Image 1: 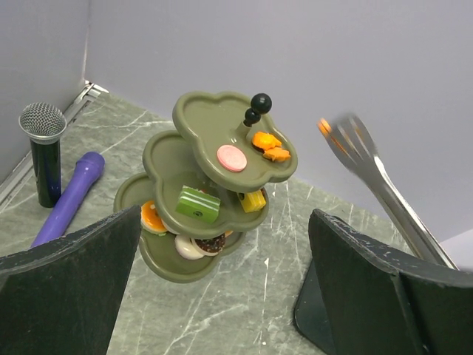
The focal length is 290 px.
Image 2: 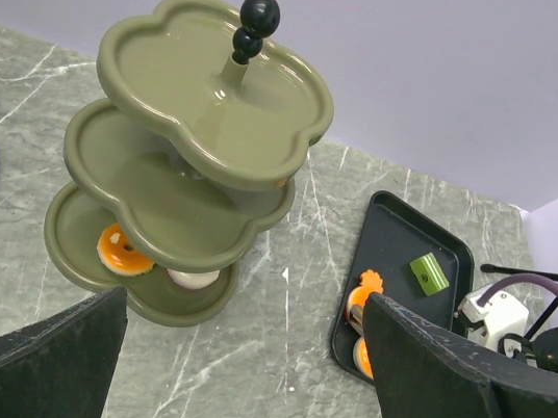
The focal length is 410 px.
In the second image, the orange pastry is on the left.
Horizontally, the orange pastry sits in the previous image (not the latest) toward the left.
